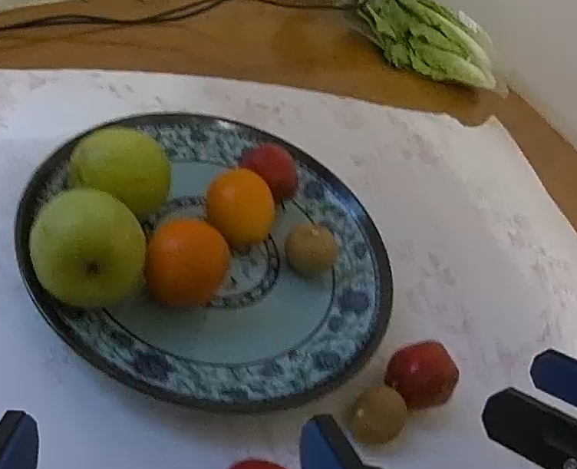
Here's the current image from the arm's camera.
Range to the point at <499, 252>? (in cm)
Its depth is about 31.8 cm.

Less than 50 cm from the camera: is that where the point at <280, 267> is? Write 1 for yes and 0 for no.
1

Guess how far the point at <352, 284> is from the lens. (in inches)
It's roughly 9.0 in from the lens.

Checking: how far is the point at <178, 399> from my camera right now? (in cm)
Depth: 14.8 cm.

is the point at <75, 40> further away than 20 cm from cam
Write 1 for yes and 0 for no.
1

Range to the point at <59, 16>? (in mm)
Around 354 mm.

